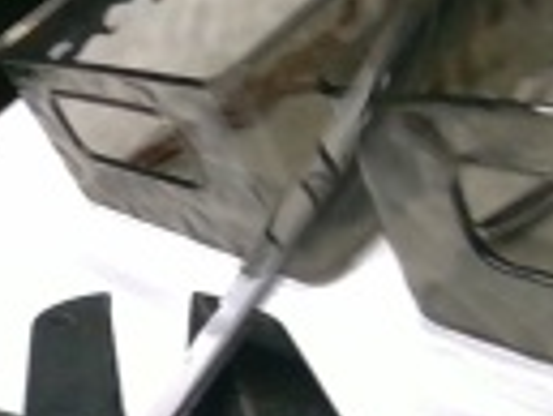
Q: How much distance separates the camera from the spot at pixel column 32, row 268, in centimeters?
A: 37.2
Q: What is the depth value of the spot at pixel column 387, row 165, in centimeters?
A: 22.8
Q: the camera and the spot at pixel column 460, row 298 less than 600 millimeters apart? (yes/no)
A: yes
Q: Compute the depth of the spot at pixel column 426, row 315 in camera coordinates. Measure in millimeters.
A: 262
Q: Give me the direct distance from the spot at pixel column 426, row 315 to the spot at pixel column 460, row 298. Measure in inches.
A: 0.7
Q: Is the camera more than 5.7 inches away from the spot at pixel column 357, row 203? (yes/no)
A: yes
